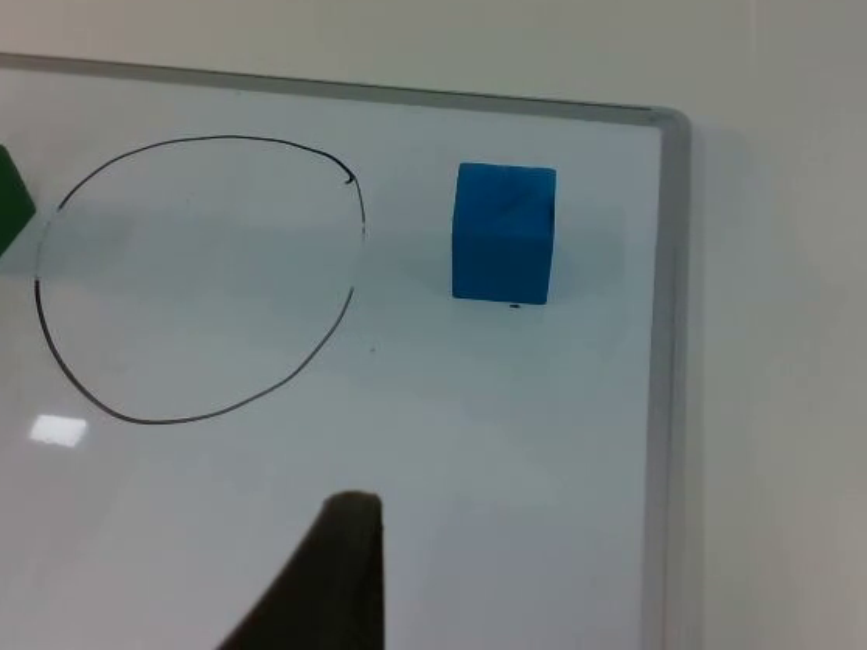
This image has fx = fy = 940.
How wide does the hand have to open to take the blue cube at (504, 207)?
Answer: 4.7 cm
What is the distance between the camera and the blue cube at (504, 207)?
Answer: That's 45.3 cm.
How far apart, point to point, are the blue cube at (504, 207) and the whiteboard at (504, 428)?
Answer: Roughly 10.5 cm in a straight line.
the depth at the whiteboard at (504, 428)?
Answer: 43.2 cm from the camera.
